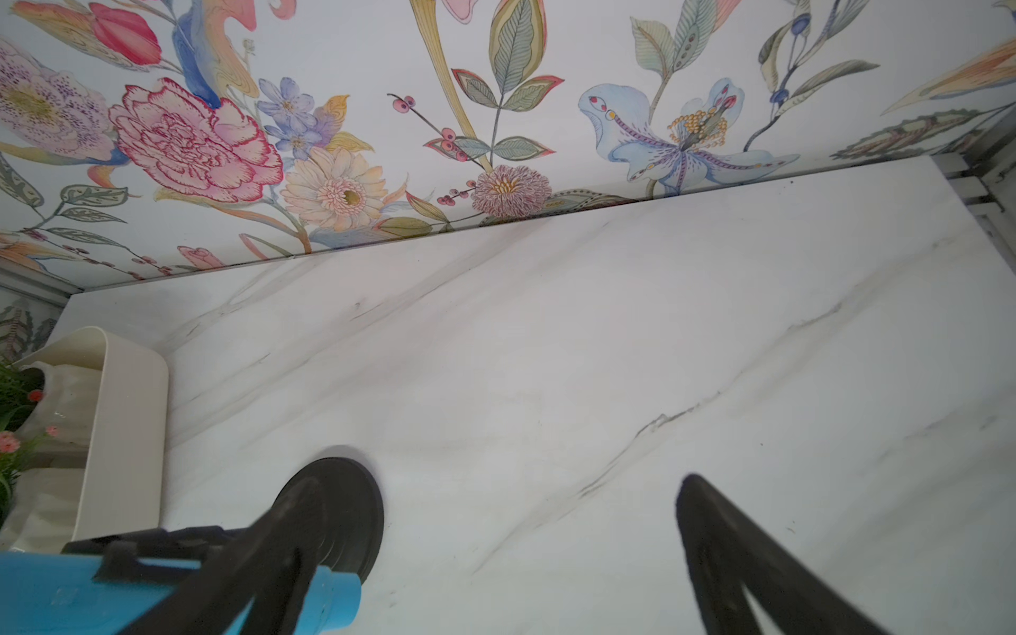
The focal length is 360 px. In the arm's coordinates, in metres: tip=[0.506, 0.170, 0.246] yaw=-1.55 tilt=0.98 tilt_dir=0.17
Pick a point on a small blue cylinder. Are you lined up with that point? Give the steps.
Small blue cylinder: pixel (72, 607)
Spot straight below the gripper: (559, 511)
Error right in the picture ~ -0.165 m
Error up in the picture ~ -0.032 m
Picture right, in the arm's axes = (cos(yaw), sin(yaw)) = (cos(-1.55), sin(-1.55)) = (0.021, -1.000)
Picture up, in the arm's axes = (-sin(yaw), cos(yaw)) = (1.000, 0.021)
Move = error right * picture right + error up * picture up = -0.165 * (0.021, -1.000) + (-0.032) * (1.000, 0.021) = (-0.035, 0.164) m
New position = tip + move = (0.506, 0.170) + (-0.035, 0.164) = (0.471, 0.334) m
Length of the move = sqrt((-0.035)**2 + 0.164**2) = 0.168 m
Lined up (within 0.02 m)? 0.168 >= 0.02, so no
